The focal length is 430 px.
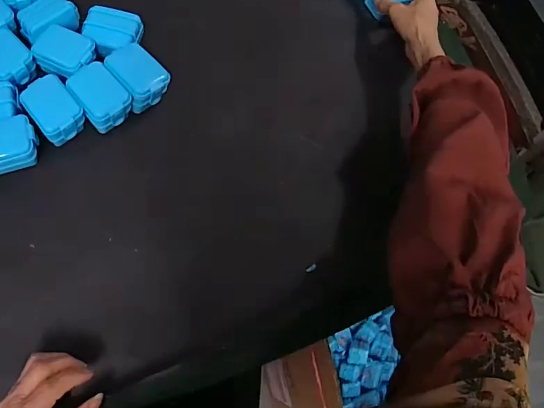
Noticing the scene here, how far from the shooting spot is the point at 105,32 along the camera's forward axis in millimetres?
373

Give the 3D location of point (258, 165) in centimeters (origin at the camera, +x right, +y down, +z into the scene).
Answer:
(-1.3, -3.8, 42.6)

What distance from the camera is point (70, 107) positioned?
338 millimetres

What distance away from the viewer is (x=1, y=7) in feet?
1.13

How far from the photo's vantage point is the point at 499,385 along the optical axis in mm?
199

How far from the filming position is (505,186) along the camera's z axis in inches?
12.63

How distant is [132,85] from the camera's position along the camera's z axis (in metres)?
0.36

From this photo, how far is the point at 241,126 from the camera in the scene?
448mm

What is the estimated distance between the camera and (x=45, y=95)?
0.34 metres

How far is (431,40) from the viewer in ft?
1.40
